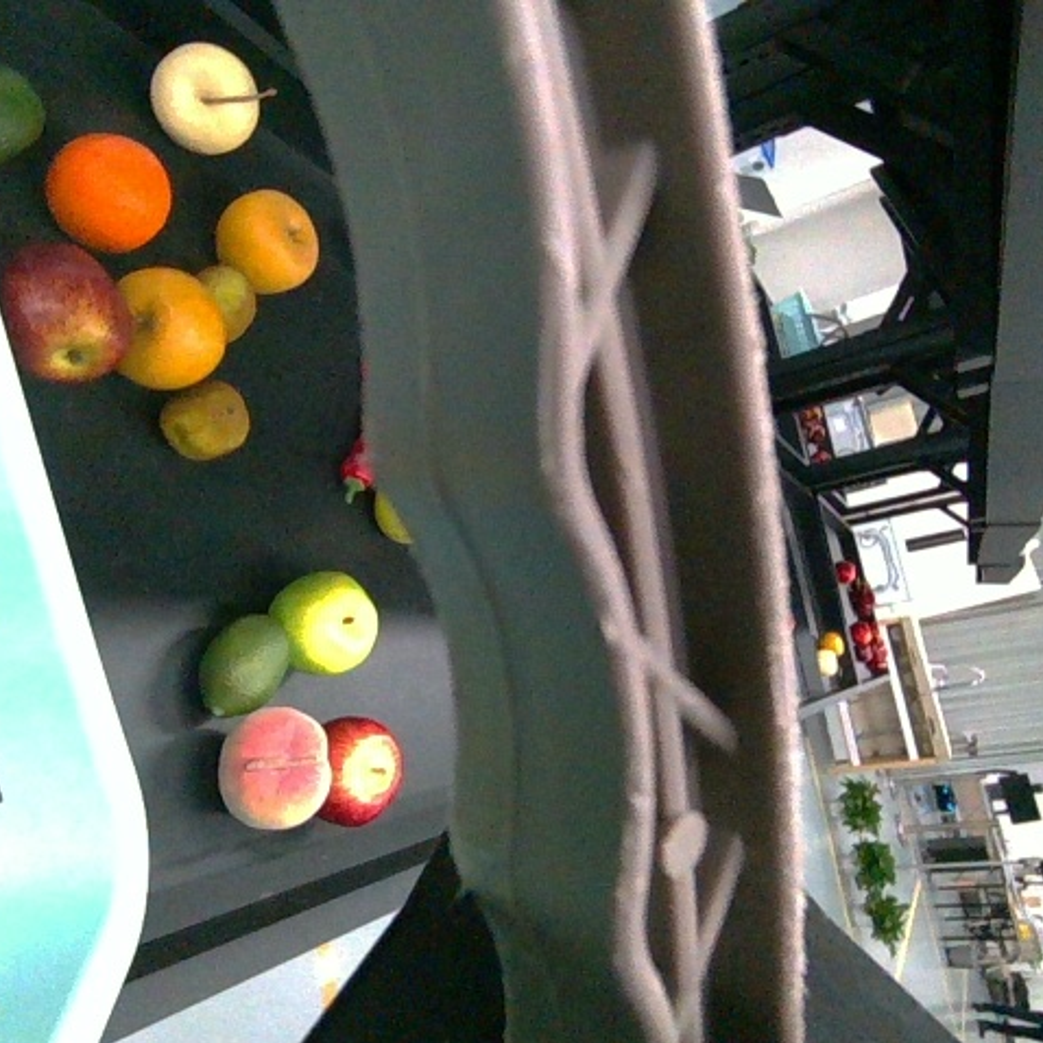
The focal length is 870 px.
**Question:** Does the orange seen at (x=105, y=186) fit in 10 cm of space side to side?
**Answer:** Yes

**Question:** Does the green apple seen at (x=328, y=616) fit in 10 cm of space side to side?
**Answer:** Yes

